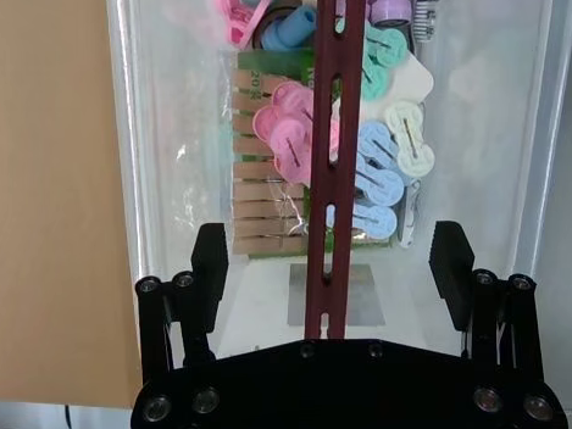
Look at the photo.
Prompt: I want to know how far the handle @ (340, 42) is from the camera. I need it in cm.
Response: around 17.6 cm

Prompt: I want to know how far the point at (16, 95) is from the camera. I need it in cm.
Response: around 40.8 cm

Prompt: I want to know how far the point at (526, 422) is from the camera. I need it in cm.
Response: around 10.5 cm

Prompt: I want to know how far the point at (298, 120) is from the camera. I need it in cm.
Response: around 30.7 cm

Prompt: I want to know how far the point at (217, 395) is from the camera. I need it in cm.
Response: around 11.3 cm

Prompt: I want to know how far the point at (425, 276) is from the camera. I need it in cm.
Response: around 36.7 cm

